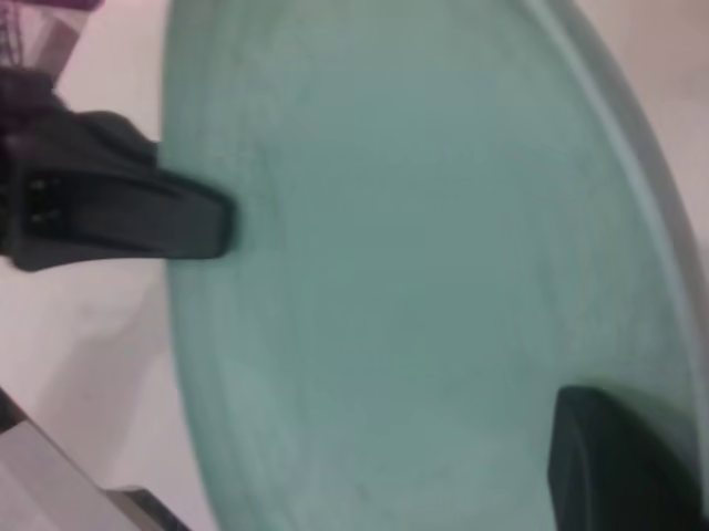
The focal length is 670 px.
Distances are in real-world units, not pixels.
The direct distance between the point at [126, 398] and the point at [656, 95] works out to 433mm.
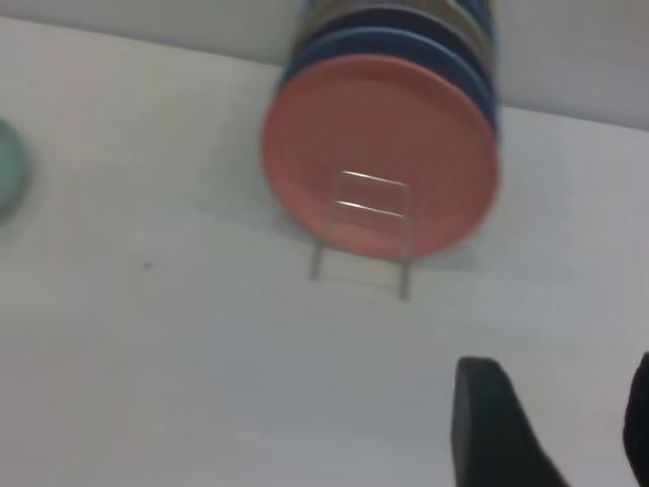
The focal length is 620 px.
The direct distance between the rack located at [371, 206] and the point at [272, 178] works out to 94mm.
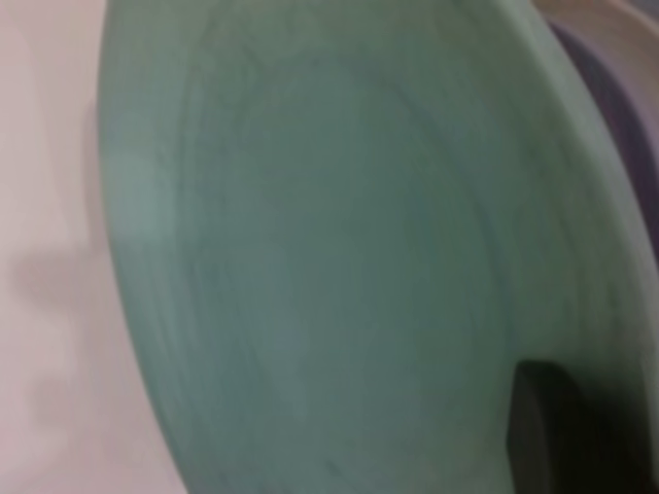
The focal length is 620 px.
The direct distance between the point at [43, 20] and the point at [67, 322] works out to 165mm.
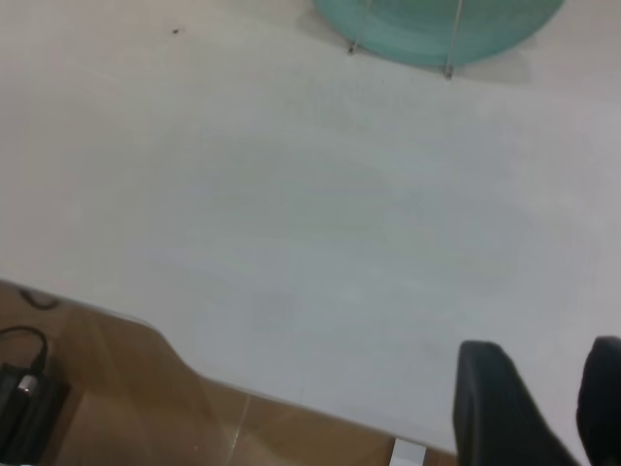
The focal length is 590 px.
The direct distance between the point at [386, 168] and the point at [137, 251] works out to 201mm.
